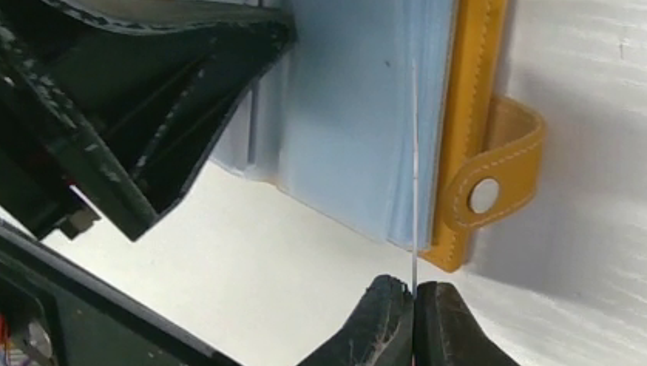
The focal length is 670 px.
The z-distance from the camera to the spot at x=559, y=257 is 7.4 in.
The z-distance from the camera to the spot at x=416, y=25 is 7.3 in.
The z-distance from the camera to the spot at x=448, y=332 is 4.0 in.
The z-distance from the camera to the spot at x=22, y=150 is 6.8 in.
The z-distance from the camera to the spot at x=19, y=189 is 7.0 in.
